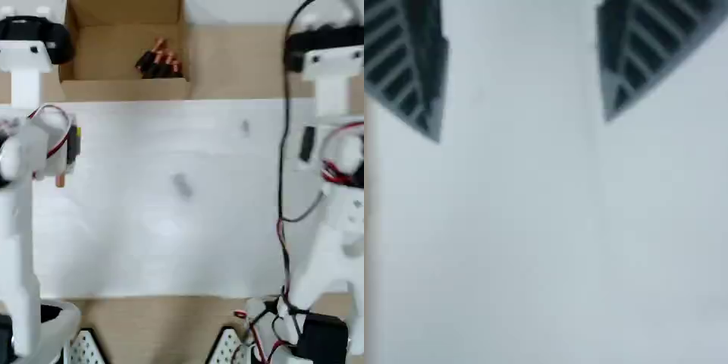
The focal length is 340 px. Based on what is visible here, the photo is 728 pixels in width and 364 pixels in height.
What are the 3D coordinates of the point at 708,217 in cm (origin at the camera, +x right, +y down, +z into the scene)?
(14.4, 3.1, 31.8)

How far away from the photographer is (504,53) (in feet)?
1.054

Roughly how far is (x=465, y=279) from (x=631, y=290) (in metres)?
0.148

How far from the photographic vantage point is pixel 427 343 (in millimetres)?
300

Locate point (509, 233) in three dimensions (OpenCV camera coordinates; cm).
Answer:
(-3.3, 4.7, 31.2)

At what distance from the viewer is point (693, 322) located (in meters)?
0.311

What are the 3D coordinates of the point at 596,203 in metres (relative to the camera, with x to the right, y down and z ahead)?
(0.046, 0.020, 0.317)

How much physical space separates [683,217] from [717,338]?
106mm

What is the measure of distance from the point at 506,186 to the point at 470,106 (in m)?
0.082

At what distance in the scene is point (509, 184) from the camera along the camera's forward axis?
315mm

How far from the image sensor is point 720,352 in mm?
309

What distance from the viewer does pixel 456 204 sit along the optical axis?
1.021 feet

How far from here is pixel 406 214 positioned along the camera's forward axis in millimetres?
308

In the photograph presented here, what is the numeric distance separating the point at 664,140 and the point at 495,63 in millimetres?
171

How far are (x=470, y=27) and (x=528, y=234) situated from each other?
20.2cm

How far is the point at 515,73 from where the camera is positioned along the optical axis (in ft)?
1.052

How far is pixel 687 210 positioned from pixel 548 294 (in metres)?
0.145

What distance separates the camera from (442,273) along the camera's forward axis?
30.6 cm
